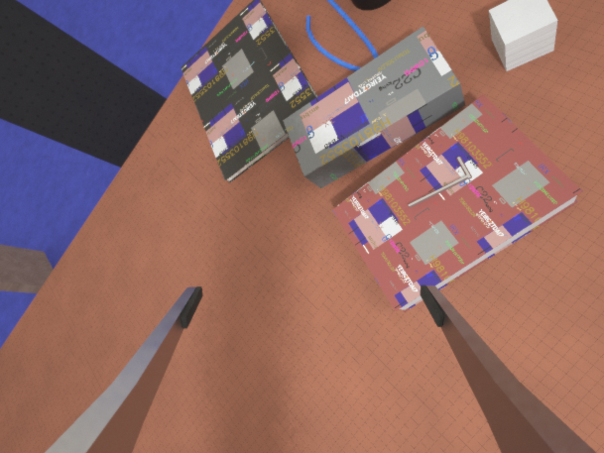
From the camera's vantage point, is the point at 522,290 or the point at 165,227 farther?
the point at 165,227

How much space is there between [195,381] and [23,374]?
0.37 meters

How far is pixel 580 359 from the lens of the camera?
299mm

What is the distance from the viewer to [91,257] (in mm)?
623

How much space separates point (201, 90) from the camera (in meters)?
0.57

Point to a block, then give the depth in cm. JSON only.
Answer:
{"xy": [523, 29], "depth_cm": 33.7}

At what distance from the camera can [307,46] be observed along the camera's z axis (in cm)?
50.7

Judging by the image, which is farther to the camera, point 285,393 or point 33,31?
point 33,31

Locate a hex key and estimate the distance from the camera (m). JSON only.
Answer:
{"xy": [446, 186], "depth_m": 0.345}

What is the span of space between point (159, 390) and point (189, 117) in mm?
383

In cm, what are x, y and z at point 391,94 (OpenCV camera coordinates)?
(8.8, -13.0, 38.4)

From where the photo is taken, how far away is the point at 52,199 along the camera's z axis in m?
2.45

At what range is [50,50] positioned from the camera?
1297 millimetres

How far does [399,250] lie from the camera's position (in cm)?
35.7

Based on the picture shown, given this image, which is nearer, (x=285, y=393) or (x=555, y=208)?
(x=555, y=208)

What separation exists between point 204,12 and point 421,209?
2.22m

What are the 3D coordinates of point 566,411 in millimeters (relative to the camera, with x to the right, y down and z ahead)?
(204, 143, 296)

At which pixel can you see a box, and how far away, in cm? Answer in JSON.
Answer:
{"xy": [374, 109], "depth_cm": 38.9}

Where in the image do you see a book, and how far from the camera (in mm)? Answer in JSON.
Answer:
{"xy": [456, 212], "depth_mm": 340}

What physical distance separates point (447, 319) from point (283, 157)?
15.00 inches

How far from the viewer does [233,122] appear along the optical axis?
1.726 ft
